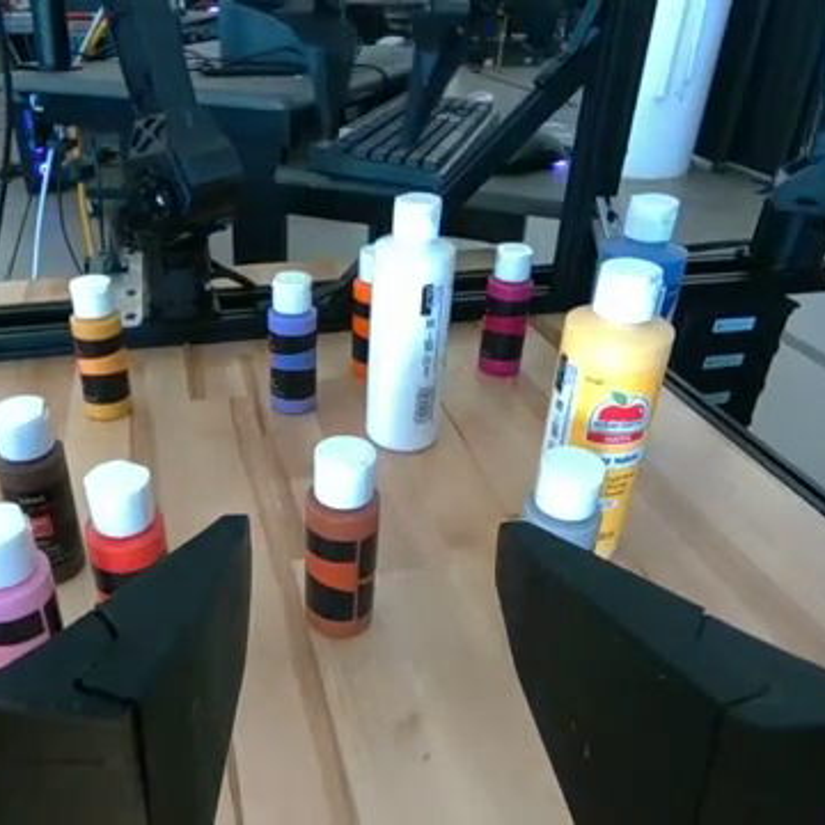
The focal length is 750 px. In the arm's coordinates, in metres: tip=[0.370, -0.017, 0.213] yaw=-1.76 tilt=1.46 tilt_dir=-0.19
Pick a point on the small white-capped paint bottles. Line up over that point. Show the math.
Small white-capped paint bottles: at (344, 532)
Spot straight below the gripper: below the image
Offset right in the image ~ 0.002 m
Offset up in the image ~ 0.177 m
Image right, in the arm's axes = (cos(yaw), sin(yaw)) = (cos(-1.76), sin(-1.76)) = (-0.188, -0.982)
Image up, in the arm's axes = (-sin(yaw), cos(yaw)) = (0.982, -0.188)
Move = offset right * image right + offset up * image up = 0.002 * (-0.188, -0.982) + 0.177 * (0.982, -0.188) = (0.173, -0.035) m
Target = tip + move = (0.370, -0.017) + (0.173, -0.035) = (0.543, -0.052) m
Length of the move = sqrt(0.173**2 + (-0.035)**2) = 0.177 m
Lined up already (within 0.02 m)? 0.177 >= 0.02, so no
